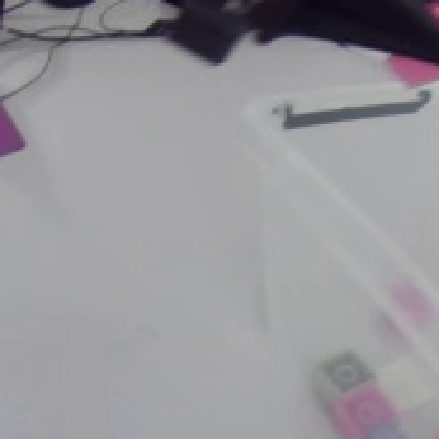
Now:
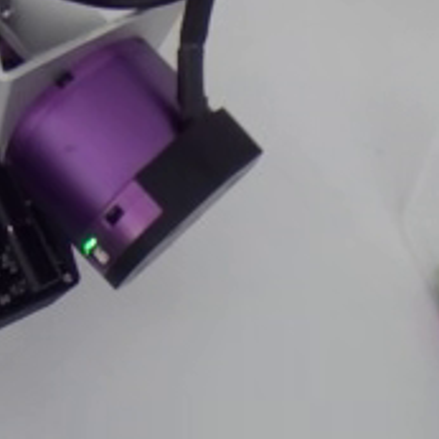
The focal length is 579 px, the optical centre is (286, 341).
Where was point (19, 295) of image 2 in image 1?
out of view
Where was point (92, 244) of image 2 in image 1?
out of view
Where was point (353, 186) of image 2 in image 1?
[217, 317]
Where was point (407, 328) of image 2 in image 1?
out of view
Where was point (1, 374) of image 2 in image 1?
out of view
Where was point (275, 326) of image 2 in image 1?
out of view
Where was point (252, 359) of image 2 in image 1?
out of view
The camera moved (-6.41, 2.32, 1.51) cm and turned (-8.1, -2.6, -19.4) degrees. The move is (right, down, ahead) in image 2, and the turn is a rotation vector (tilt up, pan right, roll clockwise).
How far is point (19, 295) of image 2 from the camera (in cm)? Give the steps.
In image 1: out of view, so can't triangulate
Depth ≈ 18.6 cm
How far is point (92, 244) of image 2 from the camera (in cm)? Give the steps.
In image 1: out of view, so can't triangulate
Depth ≈ 15.6 cm
